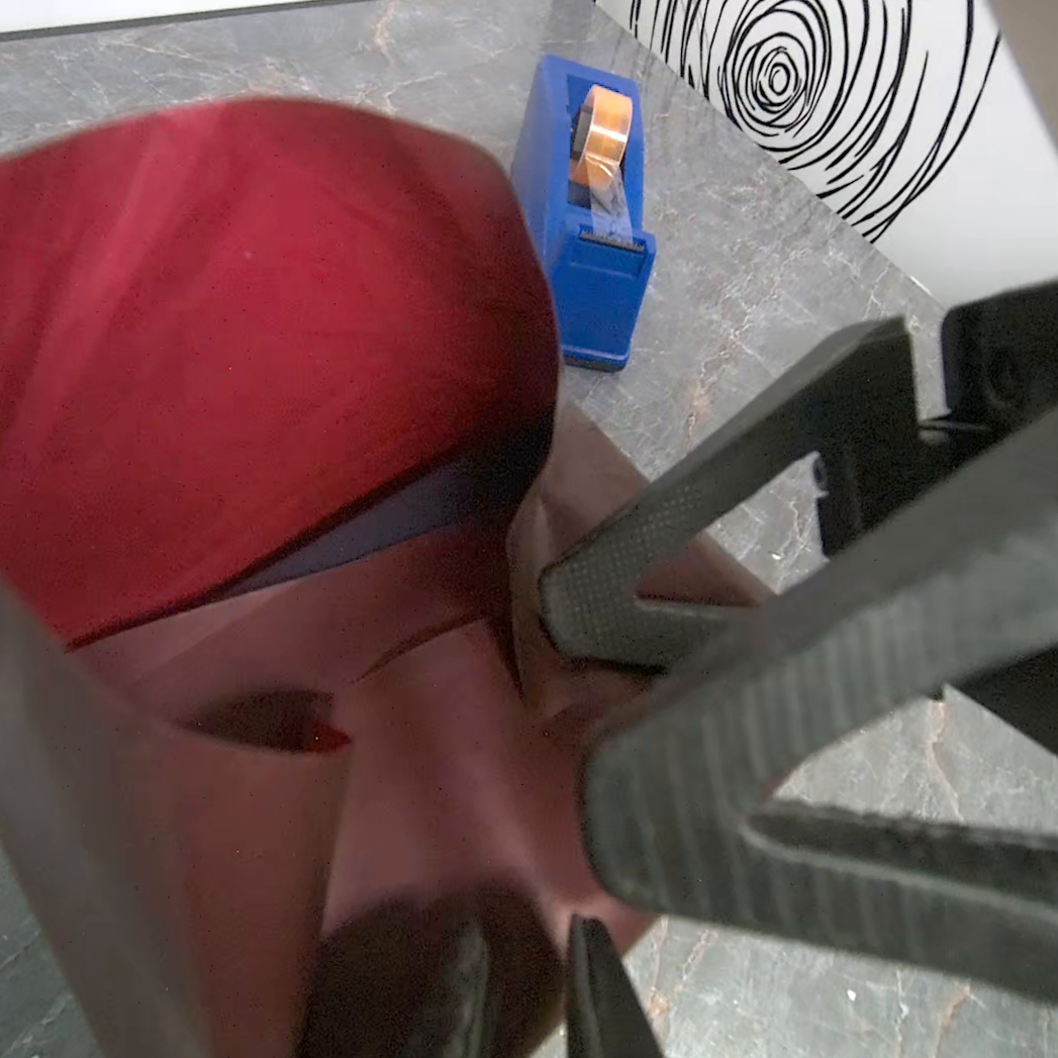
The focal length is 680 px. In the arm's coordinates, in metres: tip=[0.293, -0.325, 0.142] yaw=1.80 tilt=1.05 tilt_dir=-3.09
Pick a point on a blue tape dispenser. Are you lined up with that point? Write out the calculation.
Blue tape dispenser: at (582, 138)
Going straight down, the gripper lands at: (532, 940)
Error right in the image: about 0.049 m
Error up in the image: about 0.342 m
Image right, in the arm's axes = (cos(yaw), sin(yaw)) = (cos(1.80), sin(1.80)) = (-0.227, 0.974)
Image up, in the arm's axes = (-sin(yaw), cos(yaw)) = (-0.974, -0.227)
Move = error right * image right + error up * image up = 0.049 * (-0.227, 0.974) + 0.342 * (-0.974, -0.227) = (-0.344, -0.030) m
Target = tip + move = (0.293, -0.325) + (-0.344, -0.030) = (-0.051, -0.355) m
Distance to move = sqrt((-0.344)^2 + (-0.030)^2) = 0.345 m
Lined up (within 0.02 m)? 0.345 >= 0.02, so no
